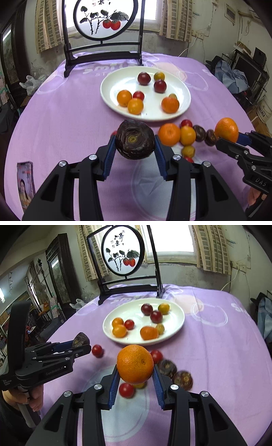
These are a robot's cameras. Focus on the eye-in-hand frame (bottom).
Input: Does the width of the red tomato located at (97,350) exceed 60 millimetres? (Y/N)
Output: N.
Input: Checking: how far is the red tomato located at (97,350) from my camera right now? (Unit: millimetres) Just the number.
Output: 258
